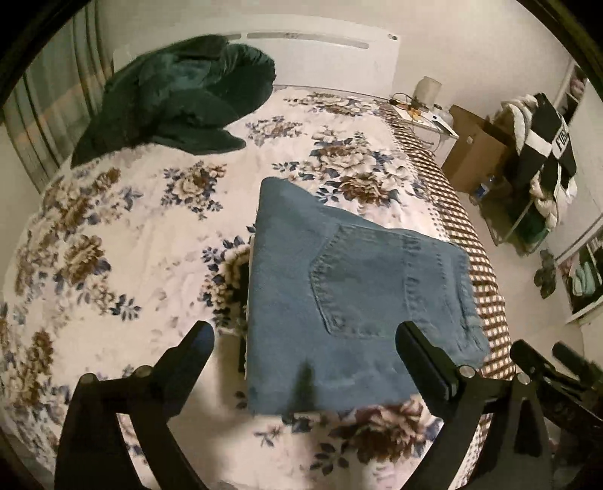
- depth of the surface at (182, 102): 66.9 centimeters
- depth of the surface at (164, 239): 48.5 centimeters
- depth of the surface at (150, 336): 36.9 centimeters
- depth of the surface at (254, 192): 60.2 centimeters
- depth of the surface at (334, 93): 125.1 centimeters
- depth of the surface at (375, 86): 126.5 centimeters
